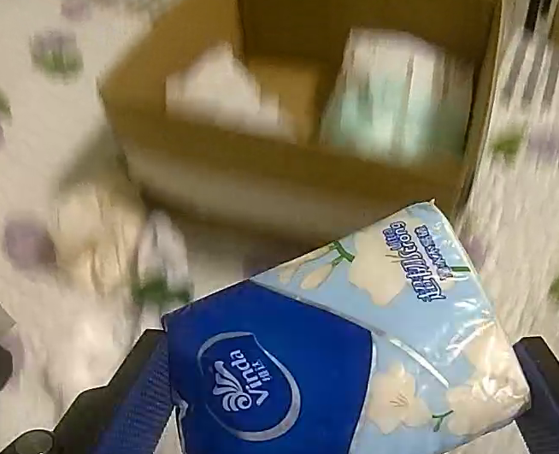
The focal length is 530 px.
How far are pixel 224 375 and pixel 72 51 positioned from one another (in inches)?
17.15

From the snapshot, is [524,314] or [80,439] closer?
[80,439]

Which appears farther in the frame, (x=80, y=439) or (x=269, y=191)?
(x=269, y=191)

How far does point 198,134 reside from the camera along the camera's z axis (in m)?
0.28

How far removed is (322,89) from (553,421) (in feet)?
1.25

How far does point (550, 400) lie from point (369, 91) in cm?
30.3

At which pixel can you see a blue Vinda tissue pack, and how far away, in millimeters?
[346,369], 97 millimeters

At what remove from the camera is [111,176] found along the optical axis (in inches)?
14.06

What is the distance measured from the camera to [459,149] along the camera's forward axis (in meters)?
0.34

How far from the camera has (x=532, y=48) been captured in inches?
18.25

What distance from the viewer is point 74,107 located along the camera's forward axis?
1.375ft

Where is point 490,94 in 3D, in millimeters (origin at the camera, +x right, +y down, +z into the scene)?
(115, -73, 269)

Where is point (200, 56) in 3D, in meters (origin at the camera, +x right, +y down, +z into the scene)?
(-0.063, -0.131, 0.392)

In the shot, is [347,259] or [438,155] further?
[438,155]

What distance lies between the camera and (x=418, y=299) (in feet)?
0.33

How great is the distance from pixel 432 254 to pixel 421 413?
0.108 feet

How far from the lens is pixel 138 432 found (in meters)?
0.09

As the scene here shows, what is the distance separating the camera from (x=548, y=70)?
44.0 cm
